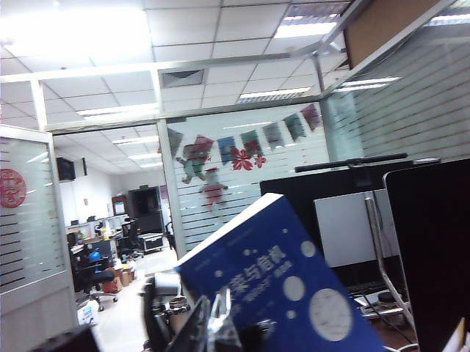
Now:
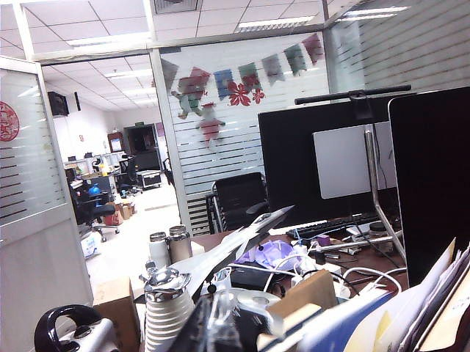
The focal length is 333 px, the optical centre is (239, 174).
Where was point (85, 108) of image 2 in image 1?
[92, 172]
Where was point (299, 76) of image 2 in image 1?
[299, 142]
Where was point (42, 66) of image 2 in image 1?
[53, 135]
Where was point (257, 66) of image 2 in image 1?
[258, 133]
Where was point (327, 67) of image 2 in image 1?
[325, 134]
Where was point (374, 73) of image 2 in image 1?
[371, 139]
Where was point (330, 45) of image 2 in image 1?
[327, 114]
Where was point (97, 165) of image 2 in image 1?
[99, 229]
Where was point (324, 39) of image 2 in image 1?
[321, 108]
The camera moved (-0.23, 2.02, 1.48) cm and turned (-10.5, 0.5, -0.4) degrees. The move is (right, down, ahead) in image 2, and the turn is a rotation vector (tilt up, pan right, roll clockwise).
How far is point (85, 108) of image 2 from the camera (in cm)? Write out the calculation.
Match in image 1: (92, 172)
Lens distortion: small
With the camera's turn undone = (92, 172) rotated by (10.5, -0.5, 0.4) degrees = (86, 109)
Shift in x = 86 − 85 = 1 px, too small to triangulate
Depth ≈ 509.7 cm
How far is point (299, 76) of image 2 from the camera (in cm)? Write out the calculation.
Match in image 1: (299, 142)
Lens distortion: small
With the camera's turn undone = (299, 142) rotated by (10.5, -0.5, 0.4) degrees = (299, 79)
Shift in y = 79 − 76 = 3 px, too small to triangulate
Depth ≈ 291.2 cm
